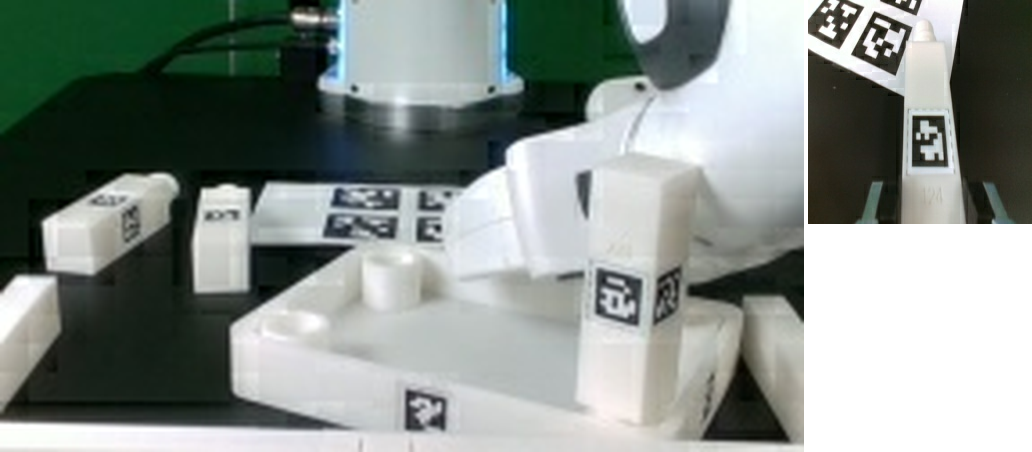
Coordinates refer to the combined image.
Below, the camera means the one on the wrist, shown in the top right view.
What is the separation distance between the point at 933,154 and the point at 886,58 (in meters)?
0.097

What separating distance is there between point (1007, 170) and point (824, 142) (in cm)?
13.8

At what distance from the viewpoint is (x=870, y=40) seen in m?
0.165

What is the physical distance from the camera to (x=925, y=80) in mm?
101

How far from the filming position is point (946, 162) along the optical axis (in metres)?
0.077

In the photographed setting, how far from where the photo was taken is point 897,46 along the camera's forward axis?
0.164 m

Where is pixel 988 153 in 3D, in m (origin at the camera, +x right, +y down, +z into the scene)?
(0.052, 0.019, 0.123)

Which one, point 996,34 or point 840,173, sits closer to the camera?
point 840,173

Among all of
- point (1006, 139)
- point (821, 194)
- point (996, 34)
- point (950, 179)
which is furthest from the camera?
point (996, 34)

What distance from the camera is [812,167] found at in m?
0.112

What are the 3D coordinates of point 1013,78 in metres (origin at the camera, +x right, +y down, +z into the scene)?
(0.090, -0.018, 0.155)

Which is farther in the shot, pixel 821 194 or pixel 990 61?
pixel 990 61

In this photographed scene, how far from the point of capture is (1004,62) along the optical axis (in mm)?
163

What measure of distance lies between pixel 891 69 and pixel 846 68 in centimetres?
4.2

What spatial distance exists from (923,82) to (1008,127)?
0.081 m

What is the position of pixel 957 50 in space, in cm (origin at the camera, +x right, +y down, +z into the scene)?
(3.8, -3.5, 16.6)

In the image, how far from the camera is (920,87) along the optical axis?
0.322 ft

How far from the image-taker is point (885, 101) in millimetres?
137

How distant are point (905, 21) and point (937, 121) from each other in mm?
114

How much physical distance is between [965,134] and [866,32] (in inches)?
4.67

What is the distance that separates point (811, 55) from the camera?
15.3 centimetres

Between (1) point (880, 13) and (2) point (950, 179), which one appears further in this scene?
(1) point (880, 13)

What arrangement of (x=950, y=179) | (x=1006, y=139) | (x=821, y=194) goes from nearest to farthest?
(x=950, y=179) < (x=821, y=194) < (x=1006, y=139)
